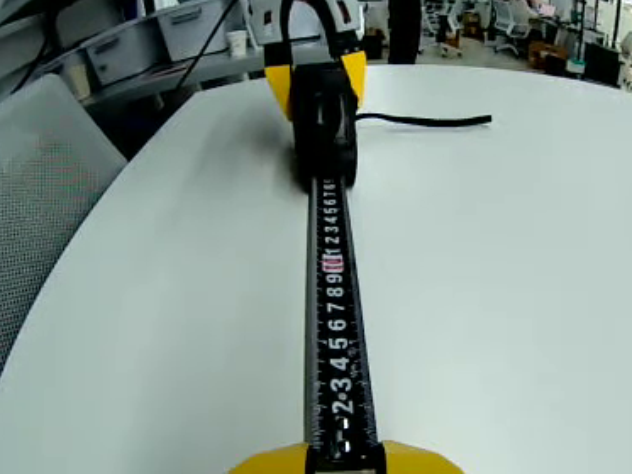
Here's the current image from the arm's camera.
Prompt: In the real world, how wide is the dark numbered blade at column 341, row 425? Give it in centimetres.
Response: 2.5 cm

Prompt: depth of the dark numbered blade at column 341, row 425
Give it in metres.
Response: 0.128 m

